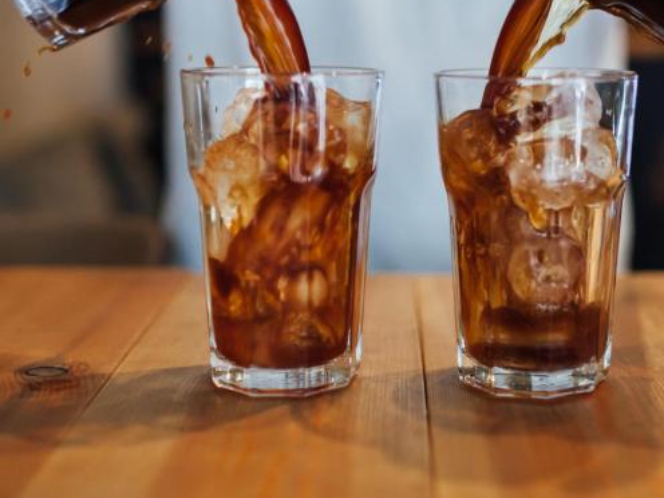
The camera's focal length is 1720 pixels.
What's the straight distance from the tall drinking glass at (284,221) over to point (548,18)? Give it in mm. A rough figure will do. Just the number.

146

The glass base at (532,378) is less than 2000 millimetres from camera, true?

yes

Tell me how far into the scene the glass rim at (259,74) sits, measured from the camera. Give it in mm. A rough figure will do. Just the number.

708

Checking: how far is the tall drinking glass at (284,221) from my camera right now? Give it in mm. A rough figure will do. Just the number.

715

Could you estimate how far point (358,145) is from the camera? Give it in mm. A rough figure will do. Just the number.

734

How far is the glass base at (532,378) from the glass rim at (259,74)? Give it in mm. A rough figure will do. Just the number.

171

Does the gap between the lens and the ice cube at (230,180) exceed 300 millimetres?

yes

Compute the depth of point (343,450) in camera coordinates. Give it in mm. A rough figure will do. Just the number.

655

